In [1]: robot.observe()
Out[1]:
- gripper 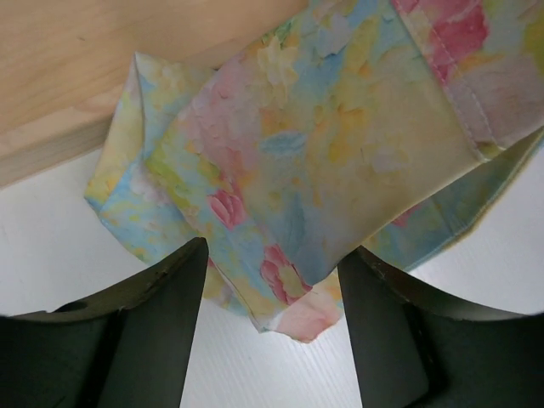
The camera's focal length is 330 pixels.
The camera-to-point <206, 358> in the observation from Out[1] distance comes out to 28.3 centimeters.
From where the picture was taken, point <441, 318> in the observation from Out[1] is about 6.1 centimeters away.
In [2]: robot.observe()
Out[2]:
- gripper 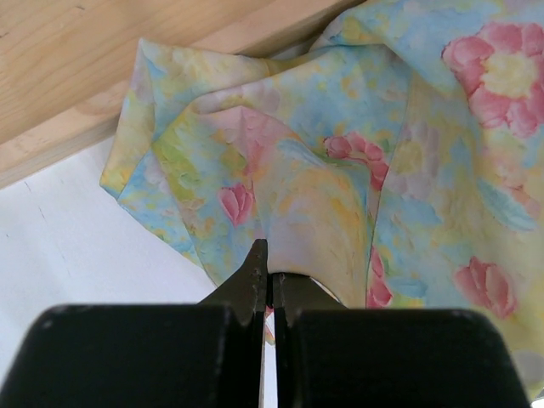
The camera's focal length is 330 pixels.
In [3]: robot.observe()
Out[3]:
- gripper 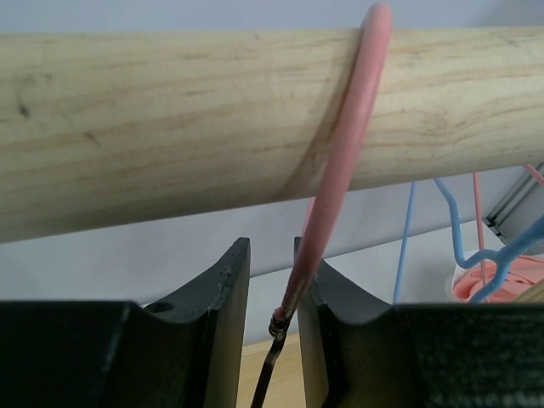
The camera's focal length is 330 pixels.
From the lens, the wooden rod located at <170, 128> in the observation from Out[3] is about 3.9 centimeters away.
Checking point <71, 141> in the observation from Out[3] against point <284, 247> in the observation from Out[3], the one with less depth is point <71, 141> in the observation from Out[3].
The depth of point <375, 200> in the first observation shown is 12.5 centimeters.
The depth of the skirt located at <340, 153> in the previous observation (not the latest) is 25.3 centimeters.
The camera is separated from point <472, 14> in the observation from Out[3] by 40.8 centimeters.
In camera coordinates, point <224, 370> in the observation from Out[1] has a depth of 28.4 centimeters.
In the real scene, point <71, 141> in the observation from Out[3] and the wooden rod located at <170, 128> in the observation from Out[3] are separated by 1.1 centimeters, point to point.
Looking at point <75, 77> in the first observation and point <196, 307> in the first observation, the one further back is point <75, 77> in the first observation.
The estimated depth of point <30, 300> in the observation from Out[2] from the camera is 33.6 centimeters.
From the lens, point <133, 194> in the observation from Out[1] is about 27.6 centimeters away.
